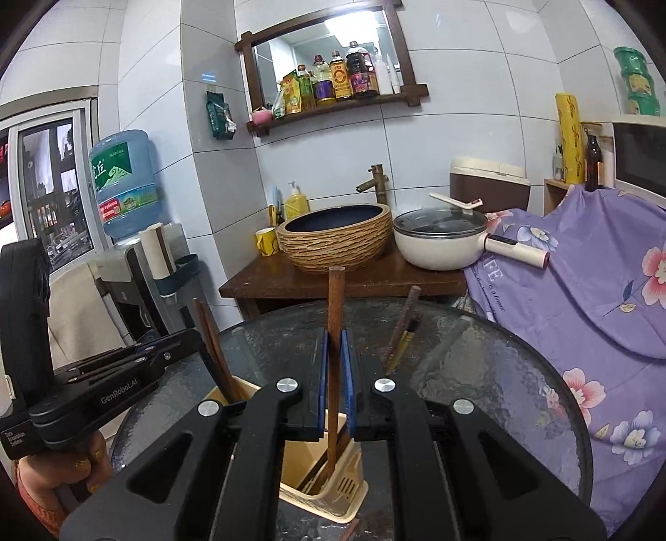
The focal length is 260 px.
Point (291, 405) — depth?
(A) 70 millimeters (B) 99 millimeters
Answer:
A
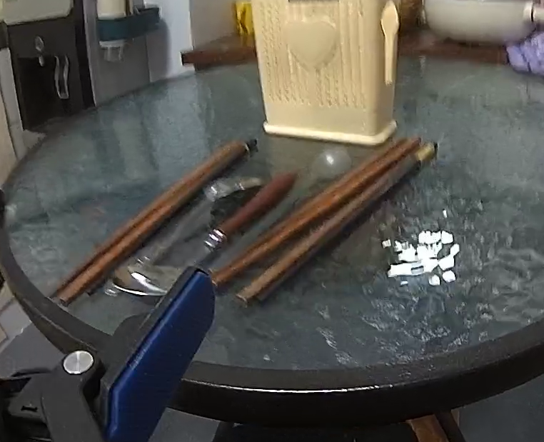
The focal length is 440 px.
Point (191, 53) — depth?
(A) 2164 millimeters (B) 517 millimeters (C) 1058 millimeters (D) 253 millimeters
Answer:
C
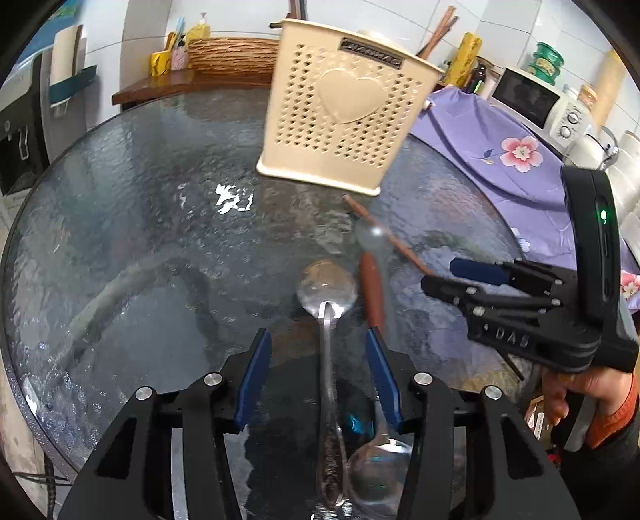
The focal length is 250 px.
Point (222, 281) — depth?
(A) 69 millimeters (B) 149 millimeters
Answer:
B
